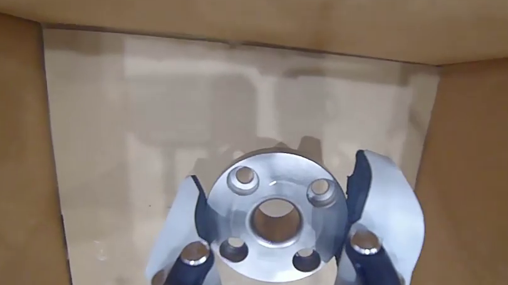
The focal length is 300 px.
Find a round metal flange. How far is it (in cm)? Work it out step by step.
Location: (269, 184)
Edges: (270, 151), (287, 281)
Size in pixels = √((287 − 270)² + (281 − 151)²) = 131 px
True size ≈ 5.0 cm
Distance from the camera = focal length × true size / size in pixels = 300 × 5.0 / 131 = 11.5 cm
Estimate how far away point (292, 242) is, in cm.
11.3
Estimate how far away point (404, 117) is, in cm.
17.0
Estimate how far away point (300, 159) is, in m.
0.105
